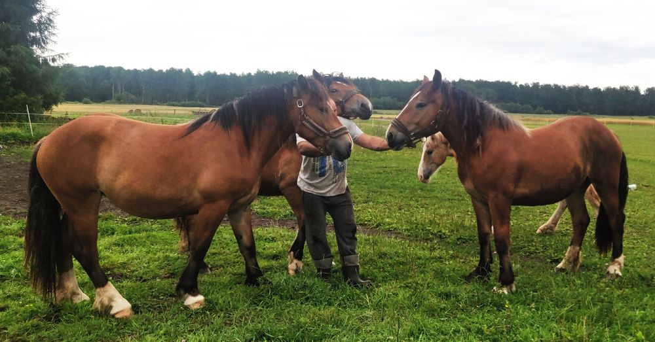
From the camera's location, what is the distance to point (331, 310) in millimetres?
3518

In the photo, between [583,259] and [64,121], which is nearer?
[583,259]

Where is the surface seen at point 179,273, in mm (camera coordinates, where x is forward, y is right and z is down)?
(4848, -1813, 1254)

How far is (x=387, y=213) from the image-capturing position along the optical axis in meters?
7.89

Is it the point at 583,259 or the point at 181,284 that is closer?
the point at 181,284

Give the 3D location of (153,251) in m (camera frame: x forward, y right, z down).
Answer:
(5.51, -2.43, 1.12)

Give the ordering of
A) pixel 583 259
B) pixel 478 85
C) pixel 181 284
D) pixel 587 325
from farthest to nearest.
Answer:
pixel 478 85, pixel 583 259, pixel 181 284, pixel 587 325

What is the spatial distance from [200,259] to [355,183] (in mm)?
7494

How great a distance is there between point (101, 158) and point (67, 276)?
1271mm

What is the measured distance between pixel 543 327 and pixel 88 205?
4124mm

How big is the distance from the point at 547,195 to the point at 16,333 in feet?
17.7

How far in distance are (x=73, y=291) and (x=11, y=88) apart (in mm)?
21427

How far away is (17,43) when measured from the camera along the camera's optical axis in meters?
20.5

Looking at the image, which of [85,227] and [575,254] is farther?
[575,254]

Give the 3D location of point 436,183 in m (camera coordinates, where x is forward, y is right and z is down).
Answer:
(11.43, 3.16, 0.36)

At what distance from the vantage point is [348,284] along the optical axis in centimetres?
430

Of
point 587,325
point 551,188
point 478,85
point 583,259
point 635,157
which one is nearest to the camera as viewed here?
point 587,325

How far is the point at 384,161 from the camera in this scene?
1527cm

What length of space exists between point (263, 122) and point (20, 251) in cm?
385

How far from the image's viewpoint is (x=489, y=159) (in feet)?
14.4

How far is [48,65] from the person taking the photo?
21859 mm

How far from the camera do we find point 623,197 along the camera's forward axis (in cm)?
524

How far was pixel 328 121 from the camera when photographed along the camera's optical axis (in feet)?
12.6
